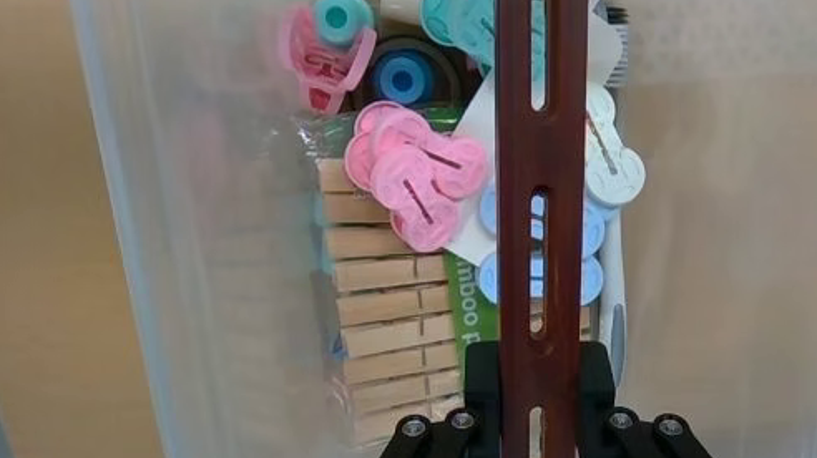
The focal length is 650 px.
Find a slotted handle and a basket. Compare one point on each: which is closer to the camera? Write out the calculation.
Slotted handle: pixel (537, 145), depth ≈ 15.2 cm
Basket: pixel (744, 145), depth ≈ 32.4 cm
Comparison: 15.2 < 32.4
Closer to the camera: slotted handle
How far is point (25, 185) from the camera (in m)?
0.291
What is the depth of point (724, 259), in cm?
34.4
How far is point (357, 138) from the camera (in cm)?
25.7
